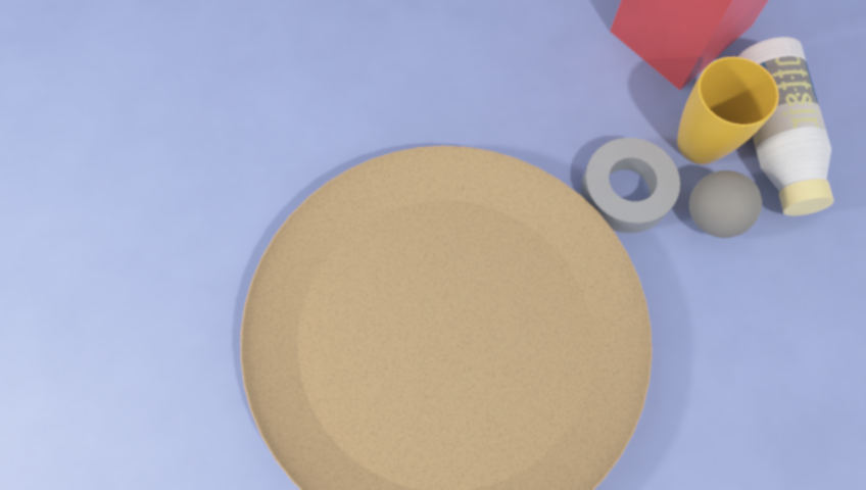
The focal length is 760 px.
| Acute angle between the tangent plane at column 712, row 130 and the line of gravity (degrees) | 2 |
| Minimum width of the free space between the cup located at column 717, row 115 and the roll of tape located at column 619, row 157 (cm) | 1.4 |
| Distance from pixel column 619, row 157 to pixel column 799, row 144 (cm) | 11.1 |
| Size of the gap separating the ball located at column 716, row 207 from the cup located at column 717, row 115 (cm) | 1.2 |
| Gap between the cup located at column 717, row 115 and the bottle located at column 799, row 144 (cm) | 0.9 |
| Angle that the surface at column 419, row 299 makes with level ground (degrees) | 0 |
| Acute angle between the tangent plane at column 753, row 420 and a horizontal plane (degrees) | 0 |
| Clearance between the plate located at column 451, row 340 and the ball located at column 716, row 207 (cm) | 5.2 |
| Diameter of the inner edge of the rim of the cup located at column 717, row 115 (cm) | 4.6 |
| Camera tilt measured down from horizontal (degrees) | 70 |
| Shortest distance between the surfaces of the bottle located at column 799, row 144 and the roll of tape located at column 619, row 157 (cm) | 5.7 |
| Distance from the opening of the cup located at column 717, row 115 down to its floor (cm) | 6.8 |
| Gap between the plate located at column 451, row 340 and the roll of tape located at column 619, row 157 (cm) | 0.5 |
